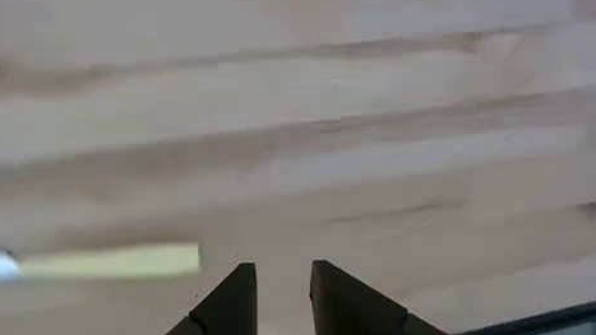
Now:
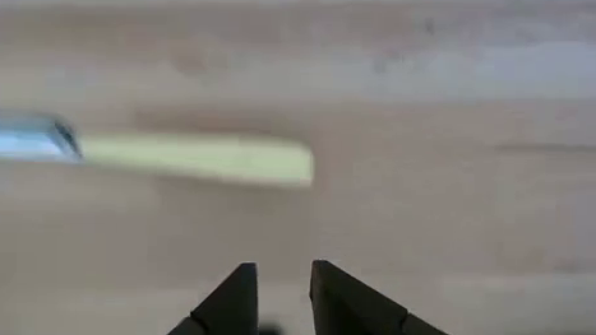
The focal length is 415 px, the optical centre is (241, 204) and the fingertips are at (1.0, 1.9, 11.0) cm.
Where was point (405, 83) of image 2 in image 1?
[256, 186]
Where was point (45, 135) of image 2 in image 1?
out of view
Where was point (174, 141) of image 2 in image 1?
[94, 253]
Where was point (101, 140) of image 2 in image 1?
[37, 261]
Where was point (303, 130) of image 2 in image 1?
[191, 231]
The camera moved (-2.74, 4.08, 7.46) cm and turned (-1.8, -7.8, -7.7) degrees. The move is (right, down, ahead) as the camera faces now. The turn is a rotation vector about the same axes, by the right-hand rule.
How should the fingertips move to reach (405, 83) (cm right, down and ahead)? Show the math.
In image 1: (256, 186)
Lens distortion: small
Corrected for the turn = (256, 186) rotated by (1.8, 7.8, 7.7) degrees = (316, 179)
Disparity in y = 179 − 83 = 96 px
Pixels from centre = 179 − 204 = -25 px
Depth = (focal length × move down − pixels from centre × move ahead) ÷ disparity = (415 × 4.08 − (-25) × 7.46) ÷ 96 = (1693.2 − (-186.5)) ÷ 96 = 1879.7 ÷ 96 = 19.6 cm
Right of the camera = (x − centre x) × depth ÷ focal length = (405 − 241) × 19.6 ÷ 415 = 7.7 cm
Down from the camera = (y − centre y) × depth ÷ focal length = (83 − 204) × 19.6 ÷ 415 = -5.7 cm
Offset = (right, down, depth) − fingertips = (7.7, -5.7, 19.6) − (1.0, 1.9, 11.0) = (6.7, -7.6, 8.6) cm
If I closed now, would that point be between the fingertips? no
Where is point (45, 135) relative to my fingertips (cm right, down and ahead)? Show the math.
In image 1: out of view, so can't triangulate
Estimated depth ≈ 18.6 cm
Right of the camera = (x − centre x) × depth ÷ focal length = (45 − 241) × 18.6 ÷ 415 = -8.8 cm
Down from the camera = (y − centre y) × depth ÷ focal length = (135 − 204) × 18.6 ÷ 415 = -3.1 cm
Offset = (right, down, depth) − fingertips = (-8.8, -3.1, 18.6) − (1.0, 1.9, 11.0) = (-9.8, -5.0, 7.6) cm
If I closed now, would that point be between the fingertips? no
